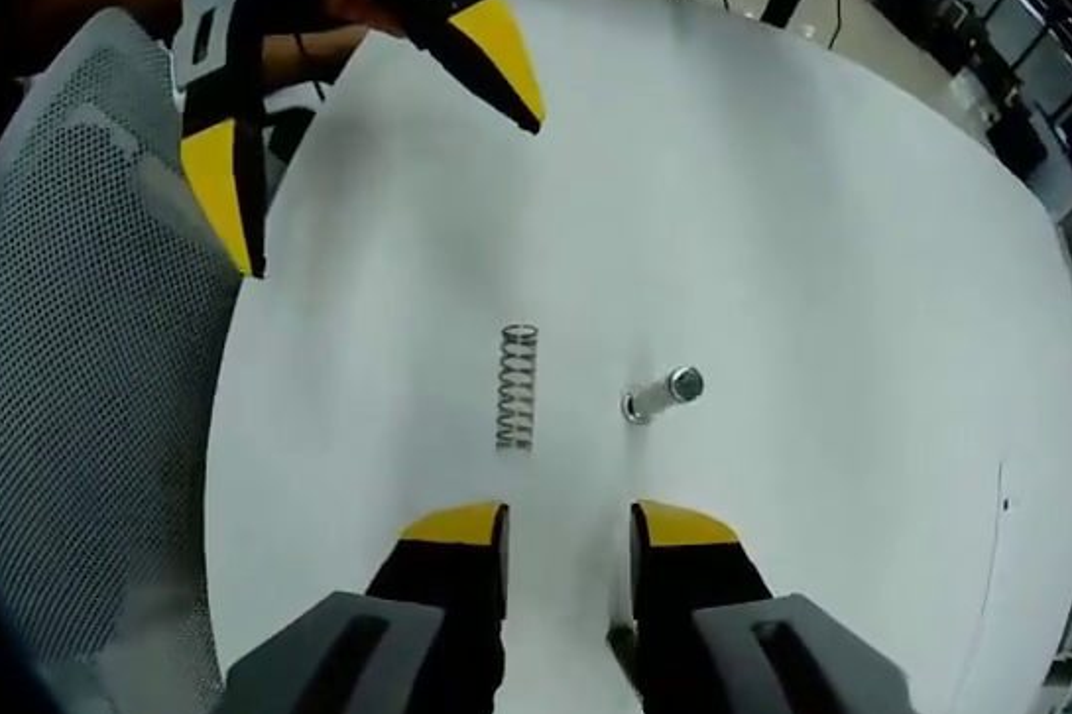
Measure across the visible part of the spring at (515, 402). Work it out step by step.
Physical size ≈ 5.3 cm
Edge pixels: (514, 447), (519, 325)
Apparent size = √((519 − 514)² + (447 − 325)²) = 122 px
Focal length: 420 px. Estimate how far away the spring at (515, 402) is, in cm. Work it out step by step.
Distance from the camera = focal length × physical size / apparent size = 420 × 5.3 / 122 = 18.2 cm
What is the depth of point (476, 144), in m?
0.217
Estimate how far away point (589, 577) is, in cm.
15.2
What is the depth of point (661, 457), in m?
0.172
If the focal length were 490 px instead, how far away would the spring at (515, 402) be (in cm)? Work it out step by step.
Distance from the camera = focal length × physical size / apparent size = 490 × 5.3 / 122 = 21.3 cm
